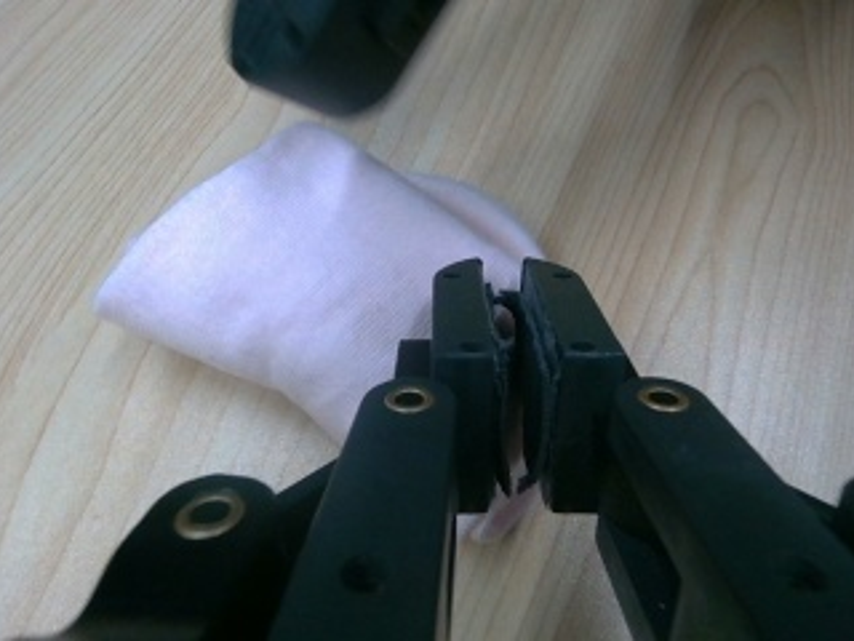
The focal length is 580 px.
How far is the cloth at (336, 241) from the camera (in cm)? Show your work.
True span ≈ 4.7 cm
Endpoints: (261, 383), (378, 163)
Span in pixels = √((378 − 261)² + (383 − 163)²) = 249 px
Distance from the camera = focal length × true span / span in pixels = 580 × 4.7 / 249 = 10.9 cm
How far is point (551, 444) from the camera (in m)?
0.076
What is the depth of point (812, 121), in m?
0.149
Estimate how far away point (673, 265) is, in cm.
13.3
